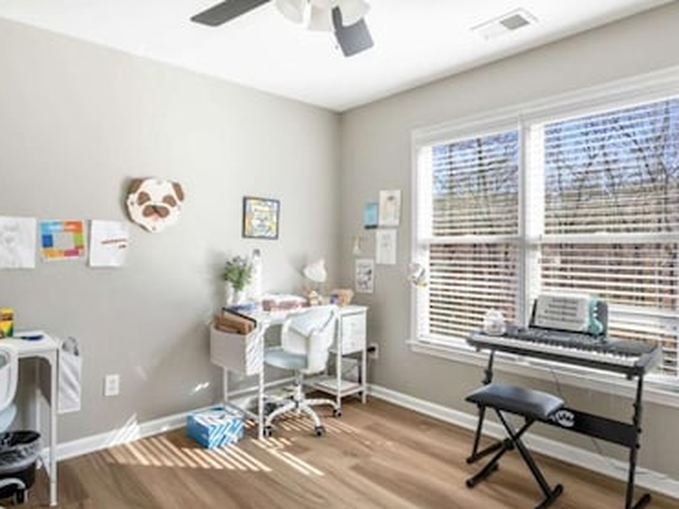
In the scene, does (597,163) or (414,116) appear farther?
(414,116)

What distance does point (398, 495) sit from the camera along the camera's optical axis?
2.40m

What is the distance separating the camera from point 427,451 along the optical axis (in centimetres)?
290

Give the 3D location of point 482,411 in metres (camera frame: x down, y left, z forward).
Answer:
(0.90, -0.83, 2.67)

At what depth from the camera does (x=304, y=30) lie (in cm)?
264

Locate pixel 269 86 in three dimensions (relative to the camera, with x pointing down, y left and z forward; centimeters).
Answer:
(-133, 55, 360)

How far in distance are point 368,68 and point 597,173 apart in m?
1.65

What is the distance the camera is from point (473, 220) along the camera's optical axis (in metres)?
3.27

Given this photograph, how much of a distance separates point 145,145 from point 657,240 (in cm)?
311

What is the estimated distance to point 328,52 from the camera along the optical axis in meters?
2.94

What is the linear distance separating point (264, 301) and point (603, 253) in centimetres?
226

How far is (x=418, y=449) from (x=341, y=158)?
2550mm

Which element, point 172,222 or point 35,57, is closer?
point 35,57

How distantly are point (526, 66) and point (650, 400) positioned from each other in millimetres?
2077

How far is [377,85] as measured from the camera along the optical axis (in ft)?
11.7

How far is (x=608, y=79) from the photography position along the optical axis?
101 inches

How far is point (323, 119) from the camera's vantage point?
4.13 metres

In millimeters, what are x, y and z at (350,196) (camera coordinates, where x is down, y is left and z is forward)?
(-528, -103, 4148)

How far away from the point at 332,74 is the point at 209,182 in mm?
1196

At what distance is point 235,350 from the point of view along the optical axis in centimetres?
310

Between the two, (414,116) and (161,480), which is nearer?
(161,480)
